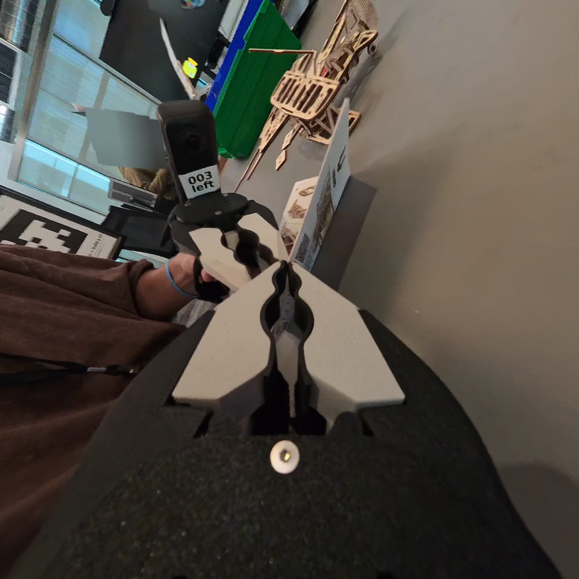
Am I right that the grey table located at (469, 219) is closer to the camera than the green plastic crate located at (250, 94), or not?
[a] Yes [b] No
a
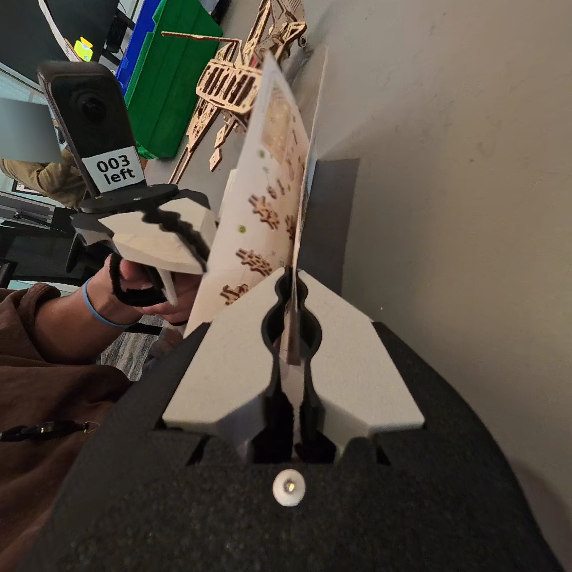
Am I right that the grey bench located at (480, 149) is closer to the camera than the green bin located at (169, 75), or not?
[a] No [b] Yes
b
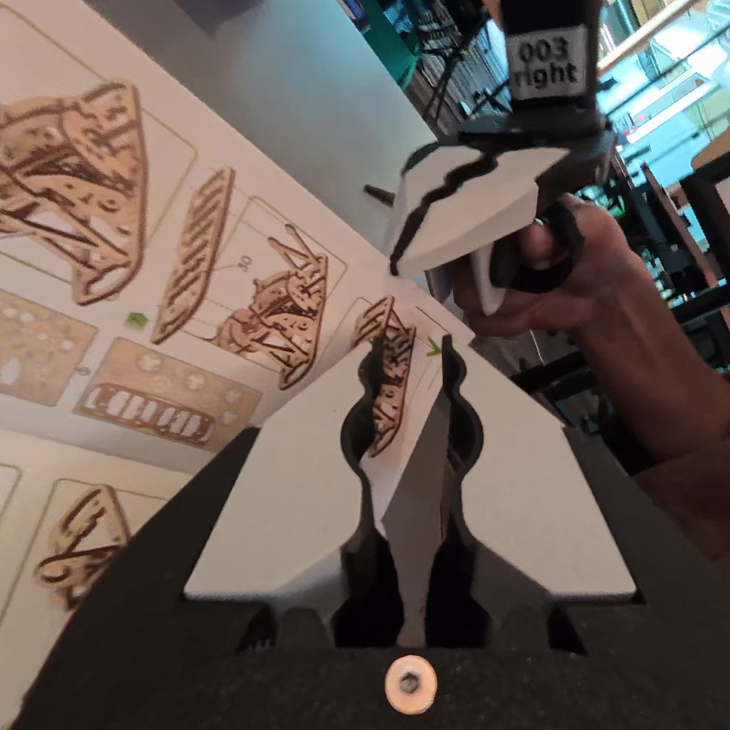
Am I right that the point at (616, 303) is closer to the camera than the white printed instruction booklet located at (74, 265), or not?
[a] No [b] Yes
a
